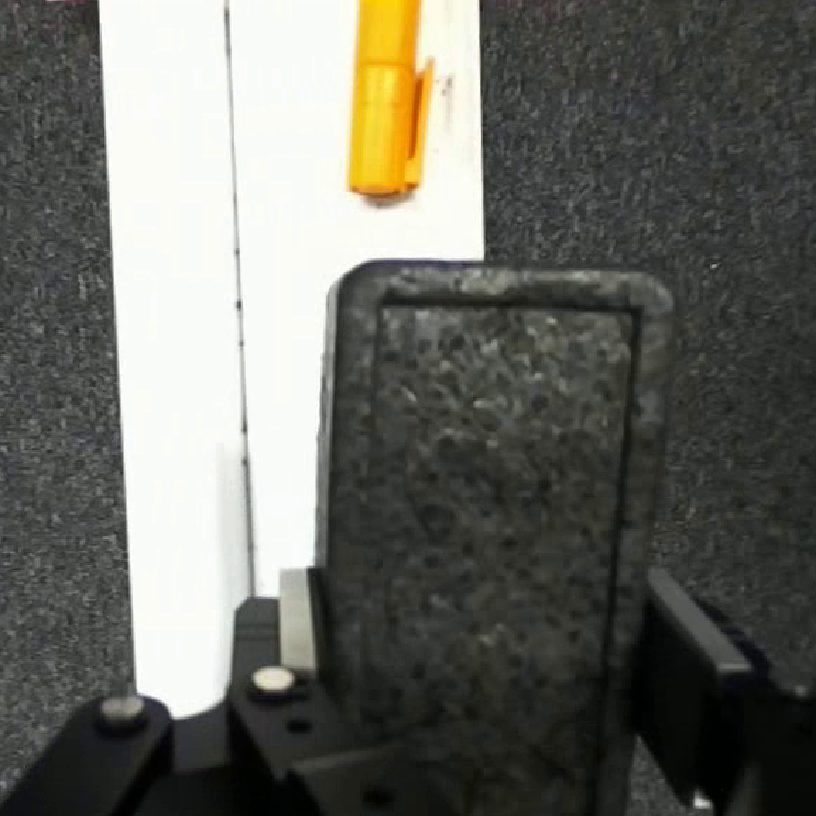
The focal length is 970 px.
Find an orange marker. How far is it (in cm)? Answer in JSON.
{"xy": [387, 100], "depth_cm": 24.1}
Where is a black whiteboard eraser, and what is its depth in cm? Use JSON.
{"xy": [496, 468], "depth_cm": 15.0}
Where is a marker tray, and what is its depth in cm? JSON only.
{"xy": [180, 355], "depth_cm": 26.1}
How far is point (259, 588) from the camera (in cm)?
27.6
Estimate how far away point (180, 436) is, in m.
0.262
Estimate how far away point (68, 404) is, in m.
1.126
